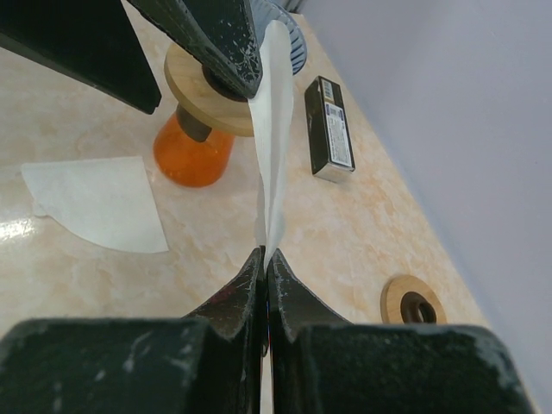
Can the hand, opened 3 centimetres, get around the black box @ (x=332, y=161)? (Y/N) N
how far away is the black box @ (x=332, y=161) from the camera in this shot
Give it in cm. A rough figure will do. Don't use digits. forty-nine centimetres
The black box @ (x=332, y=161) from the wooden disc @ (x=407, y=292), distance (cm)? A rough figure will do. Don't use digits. twenty-two centimetres
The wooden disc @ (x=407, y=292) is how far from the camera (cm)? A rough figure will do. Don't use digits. forty-eight centimetres
